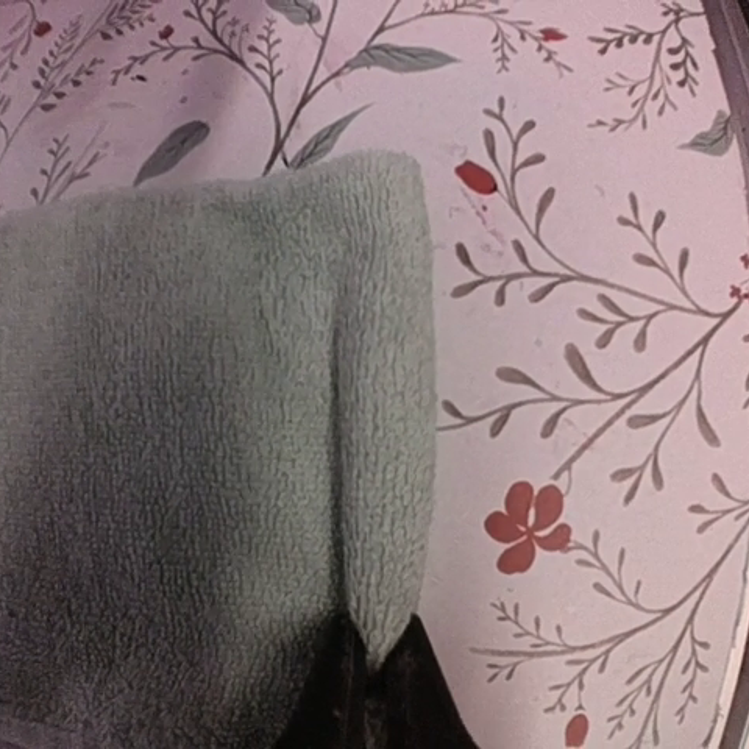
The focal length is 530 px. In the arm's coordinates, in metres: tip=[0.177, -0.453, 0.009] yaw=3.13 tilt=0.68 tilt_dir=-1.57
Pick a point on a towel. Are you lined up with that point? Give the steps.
Towel: pixel (158, 397)
Spot straight below the gripper: (376, 635)
Error right in the image ≈ -0.044 m
Error up in the image ≈ 0.046 m
Image right, in the arm's axes = (cos(yaw), sin(yaw)) = (cos(3.13), sin(3.13)) = (-1.000, 0.012)
Image up, in the arm's axes = (-sin(yaw), cos(yaw)) = (-0.012, -1.000)
Move = error right * image right + error up * image up = -0.044 * (-1.000, 0.012) + 0.046 * (-0.012, -1.000) = (0.043, -0.047) m
Target = tip + move = (0.177, -0.453) + (0.043, -0.047) = (0.220, -0.500) m
Distance to move = sqrt(0.043^2 + (-0.047)^2) = 0.064 m
Lined up (within 0.02 m)? 0.064 >= 0.02, so no
